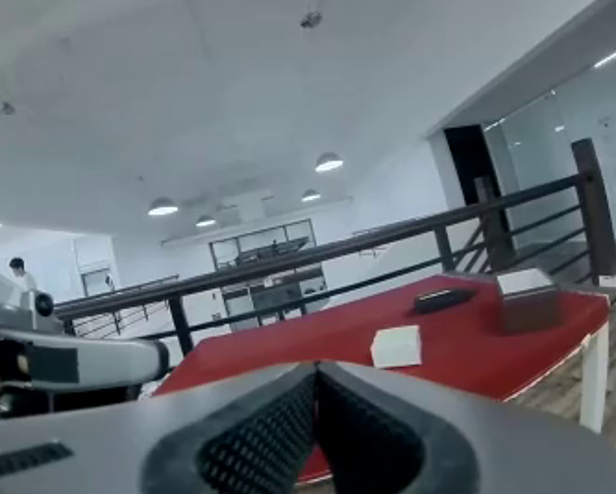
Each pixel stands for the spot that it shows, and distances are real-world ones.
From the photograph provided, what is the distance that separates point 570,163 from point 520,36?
263.7 cm

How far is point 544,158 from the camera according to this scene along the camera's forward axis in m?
3.594

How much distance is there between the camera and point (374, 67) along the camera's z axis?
153.79 inches

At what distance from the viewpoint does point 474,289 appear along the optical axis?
880 mm

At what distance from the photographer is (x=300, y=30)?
287.5cm

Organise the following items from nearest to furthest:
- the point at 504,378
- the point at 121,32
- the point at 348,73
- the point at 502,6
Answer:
the point at 504,378
the point at 502,6
the point at 121,32
the point at 348,73

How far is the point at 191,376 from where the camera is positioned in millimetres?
784

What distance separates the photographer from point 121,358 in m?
0.136

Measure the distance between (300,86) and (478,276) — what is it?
158.84 inches

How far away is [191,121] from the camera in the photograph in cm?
402.3

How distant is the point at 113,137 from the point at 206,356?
14.525ft

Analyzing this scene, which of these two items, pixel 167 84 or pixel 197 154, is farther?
pixel 197 154

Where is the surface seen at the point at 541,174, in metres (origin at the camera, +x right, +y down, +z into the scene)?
(3.959, -1.169, 3.775)

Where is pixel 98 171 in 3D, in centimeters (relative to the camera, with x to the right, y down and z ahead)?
(-388.0, -134.5, 434.3)

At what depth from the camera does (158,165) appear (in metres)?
4.904

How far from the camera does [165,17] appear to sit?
2.180 meters

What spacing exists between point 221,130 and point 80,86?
2350mm

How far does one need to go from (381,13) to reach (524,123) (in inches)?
119.75

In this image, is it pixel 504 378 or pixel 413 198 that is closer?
pixel 504 378

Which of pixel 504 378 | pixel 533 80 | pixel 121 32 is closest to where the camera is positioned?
pixel 504 378

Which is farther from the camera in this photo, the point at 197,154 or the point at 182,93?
the point at 197,154

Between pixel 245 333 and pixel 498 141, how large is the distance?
5437mm

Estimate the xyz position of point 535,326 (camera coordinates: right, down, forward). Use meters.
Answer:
(0.500, 0.184, 0.503)
